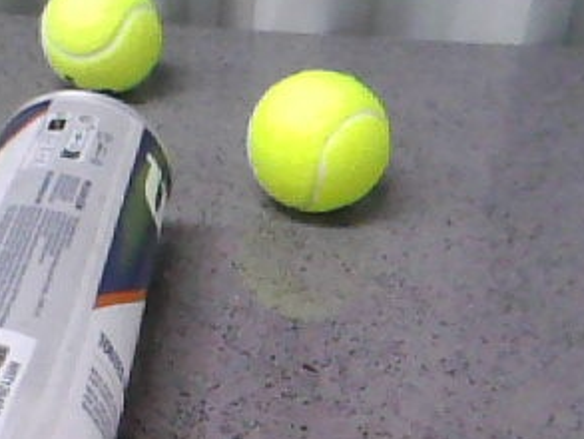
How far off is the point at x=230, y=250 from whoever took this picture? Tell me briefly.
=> Looking through the camera, the point at x=230, y=250 is about 44.0 centimeters away.
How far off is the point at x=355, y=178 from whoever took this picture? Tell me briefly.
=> Looking through the camera, the point at x=355, y=178 is about 45.2 centimeters away.
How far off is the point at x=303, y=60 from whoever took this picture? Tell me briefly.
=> Looking through the camera, the point at x=303, y=60 is about 65.0 centimeters away.
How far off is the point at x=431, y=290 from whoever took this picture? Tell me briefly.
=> Looking through the camera, the point at x=431, y=290 is about 43.0 centimeters away.
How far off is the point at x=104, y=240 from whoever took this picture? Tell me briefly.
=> Looking through the camera, the point at x=104, y=240 is about 32.0 centimeters away.
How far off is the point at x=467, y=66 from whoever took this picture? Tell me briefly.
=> Looking through the camera, the point at x=467, y=66 is about 66.8 centimeters away.
